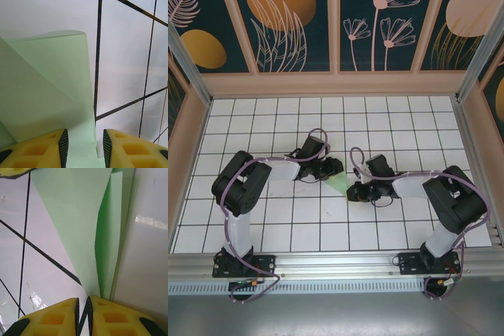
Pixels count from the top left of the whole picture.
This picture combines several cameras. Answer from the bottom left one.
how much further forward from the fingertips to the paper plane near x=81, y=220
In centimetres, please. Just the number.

1.9

